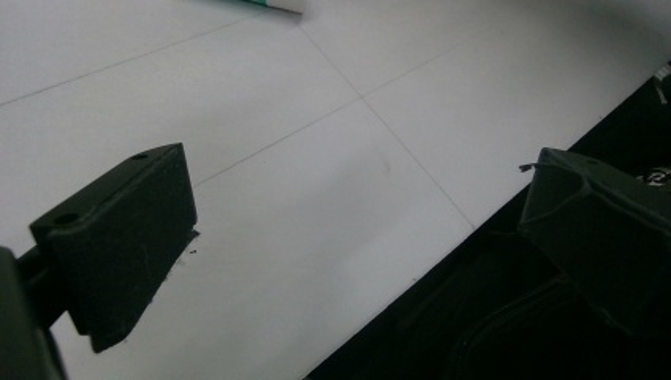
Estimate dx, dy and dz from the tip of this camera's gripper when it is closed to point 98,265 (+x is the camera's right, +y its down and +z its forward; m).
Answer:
(-0.046, 0.018, -0.049)

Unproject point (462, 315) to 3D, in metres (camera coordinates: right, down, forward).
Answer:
(0.066, 0.065, 0.177)

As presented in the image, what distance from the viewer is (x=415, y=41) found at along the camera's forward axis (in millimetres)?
253

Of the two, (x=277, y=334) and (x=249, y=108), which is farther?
(x=249, y=108)

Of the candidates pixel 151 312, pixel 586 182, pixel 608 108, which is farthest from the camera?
pixel 608 108

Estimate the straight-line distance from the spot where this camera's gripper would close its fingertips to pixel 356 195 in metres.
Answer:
0.086

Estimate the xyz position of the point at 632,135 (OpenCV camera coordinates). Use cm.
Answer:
(22.3, -4.1, 25.6)

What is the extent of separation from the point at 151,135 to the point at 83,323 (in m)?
0.147

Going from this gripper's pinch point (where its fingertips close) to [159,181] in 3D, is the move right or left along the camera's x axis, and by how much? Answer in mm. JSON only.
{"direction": "left", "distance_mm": 44}

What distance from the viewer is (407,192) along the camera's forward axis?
20.0 centimetres

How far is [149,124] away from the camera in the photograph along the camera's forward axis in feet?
0.619

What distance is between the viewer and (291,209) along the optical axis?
183 millimetres

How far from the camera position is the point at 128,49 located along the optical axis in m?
0.206

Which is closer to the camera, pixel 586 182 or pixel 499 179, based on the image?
pixel 586 182

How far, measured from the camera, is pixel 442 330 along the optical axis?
0.565 ft

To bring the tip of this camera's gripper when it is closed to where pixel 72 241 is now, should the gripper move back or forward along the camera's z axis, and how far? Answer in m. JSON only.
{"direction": "back", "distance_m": 0.053}

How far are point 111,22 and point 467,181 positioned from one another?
0.242 m

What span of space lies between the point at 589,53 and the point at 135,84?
1.132 feet

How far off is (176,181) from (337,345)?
0.114m

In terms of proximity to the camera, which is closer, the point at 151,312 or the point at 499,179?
the point at 151,312

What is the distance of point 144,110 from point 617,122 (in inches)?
12.93

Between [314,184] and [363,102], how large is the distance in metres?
0.068

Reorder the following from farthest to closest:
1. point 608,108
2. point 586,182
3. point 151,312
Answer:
point 608,108
point 151,312
point 586,182

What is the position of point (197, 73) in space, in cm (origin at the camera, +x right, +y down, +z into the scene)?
(-8.4, -7.1, 20.8)

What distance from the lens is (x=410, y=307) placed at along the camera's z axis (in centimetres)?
17.3

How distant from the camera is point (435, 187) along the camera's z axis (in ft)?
0.674

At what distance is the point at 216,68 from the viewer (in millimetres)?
212
